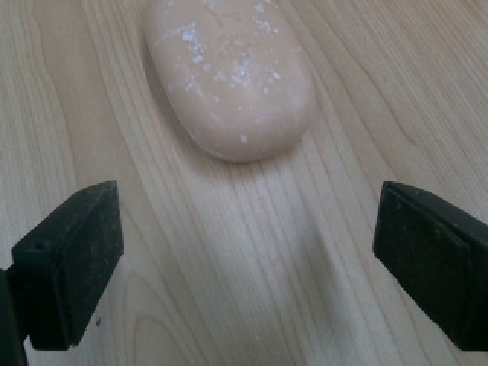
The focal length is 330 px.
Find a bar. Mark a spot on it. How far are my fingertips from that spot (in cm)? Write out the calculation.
Where the fingertips would meet: pixel (248, 202), depth: about 11.2 cm
Bar: pixel (231, 72), depth: about 11.8 cm
Forward = object depth - fingertip depth = 11.8 - 11.2 = 0.6 cm
Right of the fingertips: about -0.6 cm
Down from the fingertips: about -4.6 cm
Distance = sqrt(forward^2 + right^2 + down^2) = sqrt(0.6^2 + (-0.6)^2 + (-4.6)^2) = 4.7 cm
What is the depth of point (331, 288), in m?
0.123
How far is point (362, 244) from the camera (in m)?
0.129
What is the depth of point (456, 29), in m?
0.166
